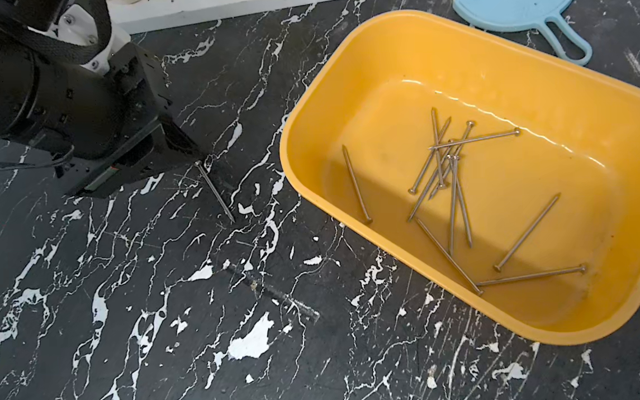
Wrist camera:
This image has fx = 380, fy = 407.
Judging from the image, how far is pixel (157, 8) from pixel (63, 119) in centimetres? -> 26.3 cm or so.
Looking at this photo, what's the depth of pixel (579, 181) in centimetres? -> Estimated at 26.5 cm.
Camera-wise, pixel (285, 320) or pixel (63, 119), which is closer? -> Pixel (63, 119) is in front.
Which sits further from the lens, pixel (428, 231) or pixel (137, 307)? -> Pixel (137, 307) is the farther one.
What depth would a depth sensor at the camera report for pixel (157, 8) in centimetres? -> Somewhere near 46.8 cm.
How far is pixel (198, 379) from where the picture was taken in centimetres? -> 30.4 cm from the camera.
